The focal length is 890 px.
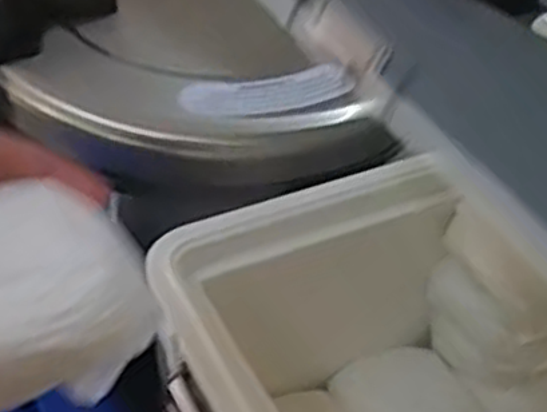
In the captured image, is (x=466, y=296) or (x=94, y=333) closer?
(x=94, y=333)

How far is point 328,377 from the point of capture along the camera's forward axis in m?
0.606

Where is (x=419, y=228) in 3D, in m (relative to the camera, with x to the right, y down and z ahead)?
(0.091, 0.014, 0.560)

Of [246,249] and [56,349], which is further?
[246,249]

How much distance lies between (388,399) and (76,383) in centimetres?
32.7

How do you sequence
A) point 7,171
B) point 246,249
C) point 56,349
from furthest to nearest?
point 246,249 → point 7,171 → point 56,349

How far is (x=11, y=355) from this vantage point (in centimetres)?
28.5

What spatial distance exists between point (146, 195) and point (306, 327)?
0.448 ft

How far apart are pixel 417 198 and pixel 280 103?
0.379 ft

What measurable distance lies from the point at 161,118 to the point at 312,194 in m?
0.118

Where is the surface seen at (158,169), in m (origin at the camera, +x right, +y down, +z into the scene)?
(-0.077, -0.024, 0.589)

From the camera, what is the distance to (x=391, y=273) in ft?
1.863

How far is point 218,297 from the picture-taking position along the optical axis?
507mm

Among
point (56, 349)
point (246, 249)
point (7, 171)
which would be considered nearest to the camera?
point (56, 349)

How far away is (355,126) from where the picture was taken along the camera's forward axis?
1.986 feet

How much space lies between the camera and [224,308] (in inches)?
20.09

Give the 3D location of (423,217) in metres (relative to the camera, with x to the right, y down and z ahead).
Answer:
(0.093, 0.007, 0.559)

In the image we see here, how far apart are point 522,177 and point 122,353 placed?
13.37 inches

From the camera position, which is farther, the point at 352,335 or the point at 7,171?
the point at 352,335

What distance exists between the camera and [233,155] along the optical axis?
58.7 centimetres

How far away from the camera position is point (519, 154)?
576 millimetres

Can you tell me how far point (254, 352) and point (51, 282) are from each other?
0.845ft

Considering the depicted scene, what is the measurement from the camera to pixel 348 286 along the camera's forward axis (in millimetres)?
555
